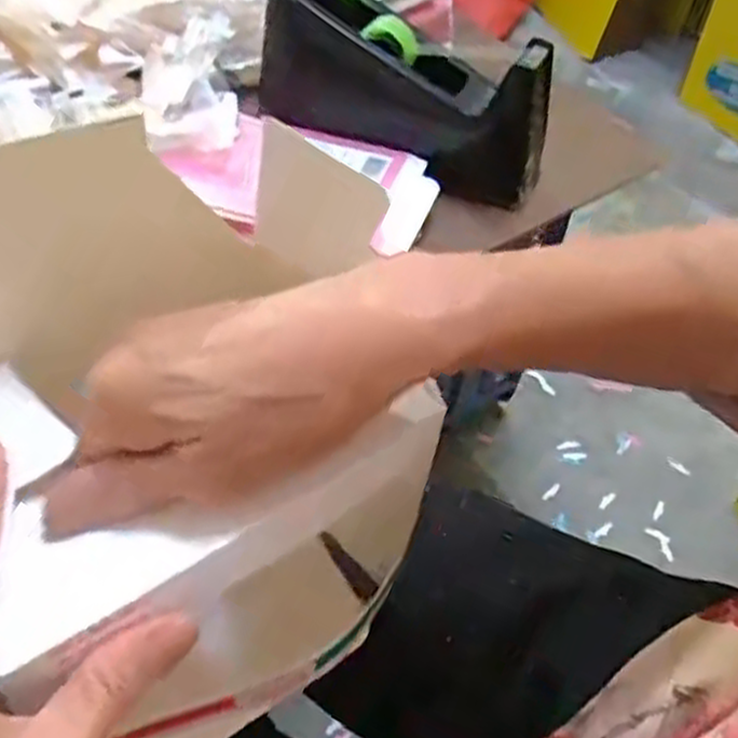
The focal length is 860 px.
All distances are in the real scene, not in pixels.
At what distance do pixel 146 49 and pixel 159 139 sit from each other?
0.307 feet

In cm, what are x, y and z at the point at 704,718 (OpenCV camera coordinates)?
(15.2, 15.8, 39.1)

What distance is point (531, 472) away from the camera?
933 mm

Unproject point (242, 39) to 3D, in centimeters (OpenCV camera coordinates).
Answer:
(-9.5, -24.7, 63.5)

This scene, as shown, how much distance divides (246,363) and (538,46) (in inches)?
14.53

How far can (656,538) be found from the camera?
928mm

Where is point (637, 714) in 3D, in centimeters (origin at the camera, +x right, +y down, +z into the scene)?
(12.4, 15.9, 40.0)

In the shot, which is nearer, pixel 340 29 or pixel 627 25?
pixel 340 29

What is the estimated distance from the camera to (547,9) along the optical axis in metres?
1.44

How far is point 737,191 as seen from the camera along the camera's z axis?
1325mm

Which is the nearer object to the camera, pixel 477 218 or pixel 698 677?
pixel 698 677

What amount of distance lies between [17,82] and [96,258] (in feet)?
1.10

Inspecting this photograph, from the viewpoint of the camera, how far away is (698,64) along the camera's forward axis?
124.1cm

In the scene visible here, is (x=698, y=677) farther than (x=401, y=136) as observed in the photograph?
No

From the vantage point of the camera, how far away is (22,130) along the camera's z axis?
0.57 meters

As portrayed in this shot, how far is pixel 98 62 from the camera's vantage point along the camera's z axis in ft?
1.97

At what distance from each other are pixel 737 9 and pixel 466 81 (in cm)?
78.3

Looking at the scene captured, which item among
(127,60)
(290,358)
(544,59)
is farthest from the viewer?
(127,60)

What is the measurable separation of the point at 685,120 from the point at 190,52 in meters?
1.18

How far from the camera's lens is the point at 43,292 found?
0.32m

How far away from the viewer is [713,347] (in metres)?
0.32

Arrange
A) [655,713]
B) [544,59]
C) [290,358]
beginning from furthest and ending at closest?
[544,59] → [655,713] → [290,358]

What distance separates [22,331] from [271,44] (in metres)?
0.35
